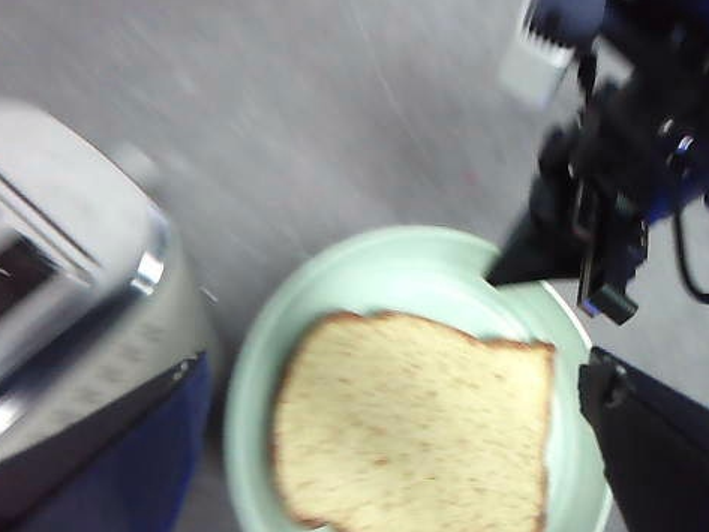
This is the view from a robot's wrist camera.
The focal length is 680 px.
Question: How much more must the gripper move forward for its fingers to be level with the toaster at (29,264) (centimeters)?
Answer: 18

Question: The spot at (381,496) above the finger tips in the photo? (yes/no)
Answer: No.

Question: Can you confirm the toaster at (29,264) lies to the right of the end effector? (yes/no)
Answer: No.

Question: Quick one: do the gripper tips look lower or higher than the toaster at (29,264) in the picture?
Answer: Lower.

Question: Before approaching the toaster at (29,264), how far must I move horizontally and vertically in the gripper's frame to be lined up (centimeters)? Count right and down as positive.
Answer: (-17, 5)

